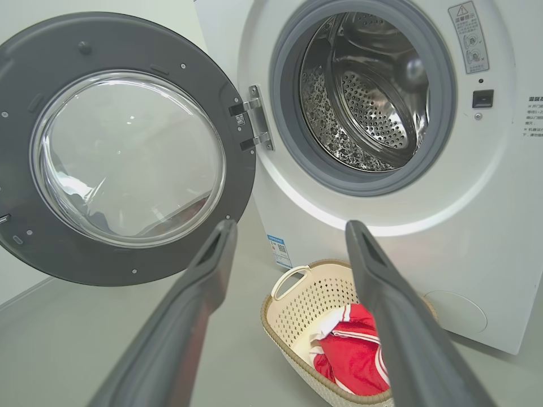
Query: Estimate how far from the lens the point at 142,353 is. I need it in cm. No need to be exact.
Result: 6 cm
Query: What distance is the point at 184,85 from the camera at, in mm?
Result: 499 mm
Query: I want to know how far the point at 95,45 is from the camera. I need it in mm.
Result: 417 mm
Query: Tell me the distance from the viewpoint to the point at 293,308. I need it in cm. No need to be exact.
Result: 60 cm
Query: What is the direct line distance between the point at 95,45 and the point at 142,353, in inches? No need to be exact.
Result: 20 in
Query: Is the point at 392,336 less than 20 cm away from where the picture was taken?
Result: Yes
